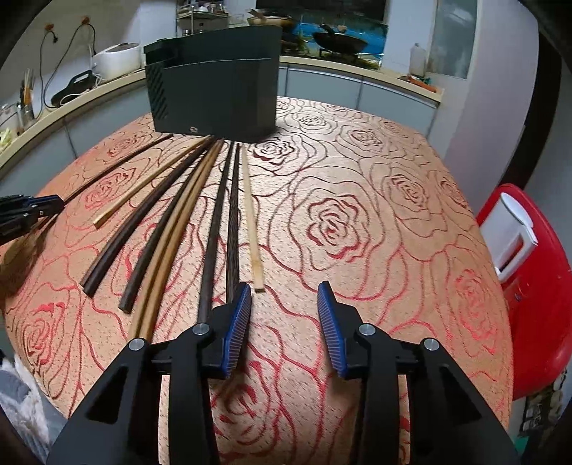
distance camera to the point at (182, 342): 7 centimeters
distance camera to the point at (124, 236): 15 centimeters
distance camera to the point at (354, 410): 8 centimeters
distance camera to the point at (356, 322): 9 centimeters
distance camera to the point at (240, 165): 23 centimeters
